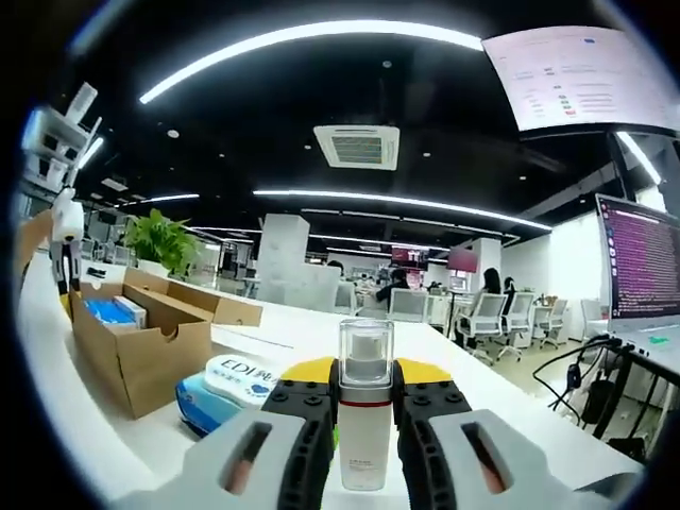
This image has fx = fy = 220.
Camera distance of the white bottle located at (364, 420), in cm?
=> Roughly 8.8 centimetres
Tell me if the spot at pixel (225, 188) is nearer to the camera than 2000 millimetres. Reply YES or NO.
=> NO
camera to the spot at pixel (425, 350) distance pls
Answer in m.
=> Roughly 0.570 metres
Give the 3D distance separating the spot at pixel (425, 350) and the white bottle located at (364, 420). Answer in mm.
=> Roughly 547 millimetres
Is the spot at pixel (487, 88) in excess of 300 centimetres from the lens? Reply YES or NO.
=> NO
